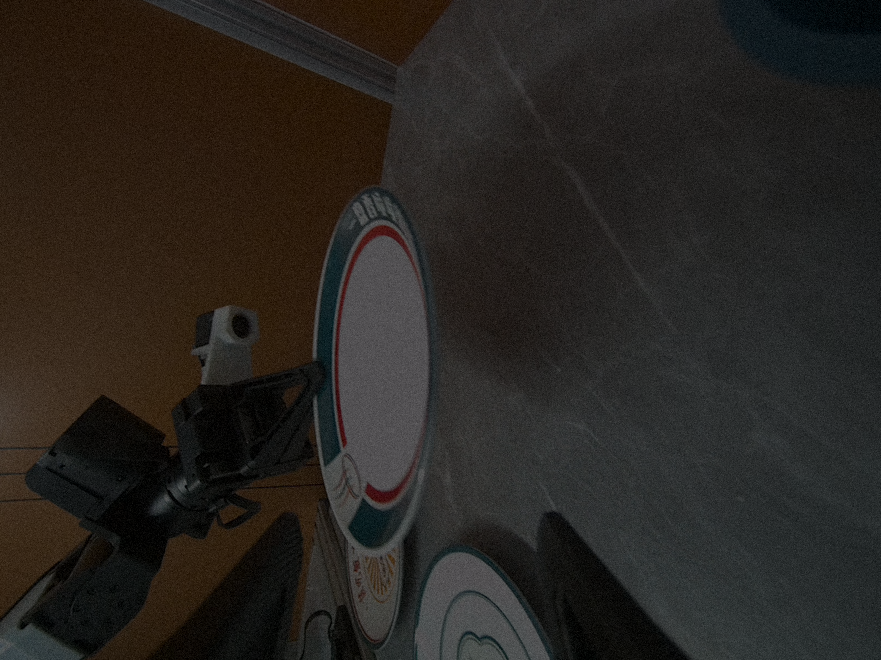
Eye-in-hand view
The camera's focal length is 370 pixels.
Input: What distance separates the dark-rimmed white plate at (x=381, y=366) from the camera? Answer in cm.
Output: 20.8
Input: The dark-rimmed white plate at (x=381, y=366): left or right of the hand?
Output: left
